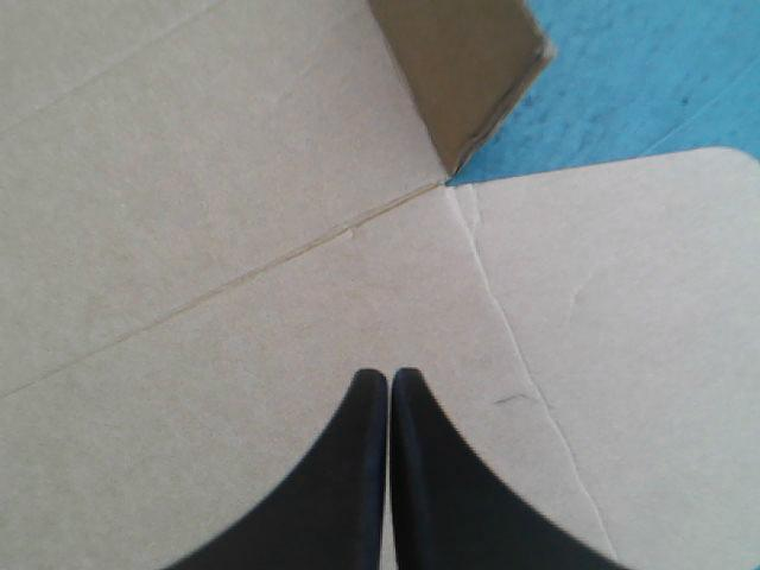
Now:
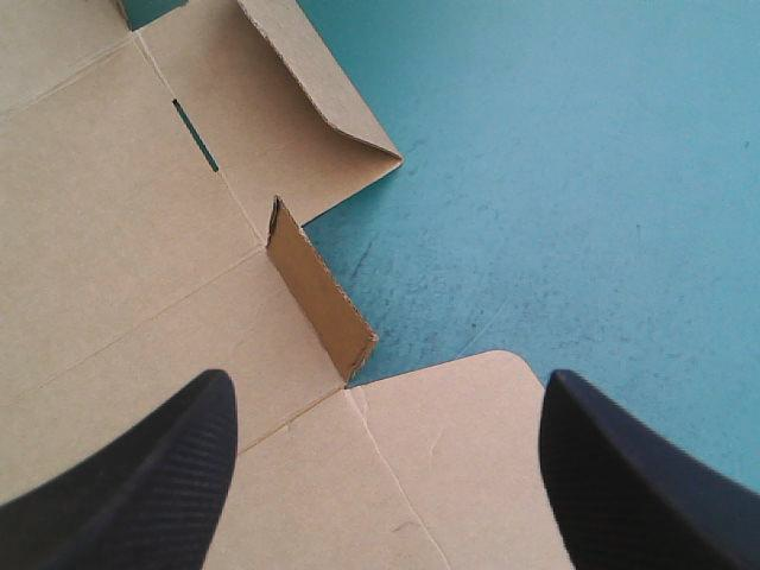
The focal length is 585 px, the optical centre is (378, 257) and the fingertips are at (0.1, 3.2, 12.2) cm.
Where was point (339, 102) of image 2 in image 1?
out of view
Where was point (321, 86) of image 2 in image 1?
out of view
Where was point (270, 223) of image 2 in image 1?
out of view
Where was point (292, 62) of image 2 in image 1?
out of view
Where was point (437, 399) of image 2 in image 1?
[597, 219]
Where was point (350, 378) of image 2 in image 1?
[460, 166]
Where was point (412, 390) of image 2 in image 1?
[557, 199]
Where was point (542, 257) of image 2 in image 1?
out of view
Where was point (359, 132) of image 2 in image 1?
out of view
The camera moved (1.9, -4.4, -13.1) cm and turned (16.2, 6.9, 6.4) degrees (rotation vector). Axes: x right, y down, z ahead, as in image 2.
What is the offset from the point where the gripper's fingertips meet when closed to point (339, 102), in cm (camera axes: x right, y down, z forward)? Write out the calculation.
Match in image 1: out of view, so can't triangulate
Depth by eye: about 34.8 cm
Right of the camera = (x - centre x) * depth / focal length = (339 - 378) * 34.8 / 585 = -2.3 cm
Down from the camera = (y - centre y) * depth / focal length = (102 - 257) * 34.8 / 585 = -9.2 cm
Offset = (right, down, depth) - fingertips = (-2.3, -9.2, 34.8) - (0.1, 3.2, 12.2) = (-2.4, -12.4, 22.6) cm
Between the fingers? no
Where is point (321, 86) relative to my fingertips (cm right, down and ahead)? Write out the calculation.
Match in image 1: out of view, so can't triangulate
Depth by eye: about 34.2 cm
Right of the camera = (x - centre x) * depth / focal length = (321 - 378) * 34.2 / 585 = -3.3 cm
Down from the camera = (y - centre y) * depth / focal length = (86 - 257) * 34.2 / 585 = -10.0 cm
Offset = (right, down, depth) - fingertips = (-3.3, -10.0, 34.2) - (0.1, 3.2, 12.2) = (-3.4, -13.2, 22.0) cm
Between the fingers? no
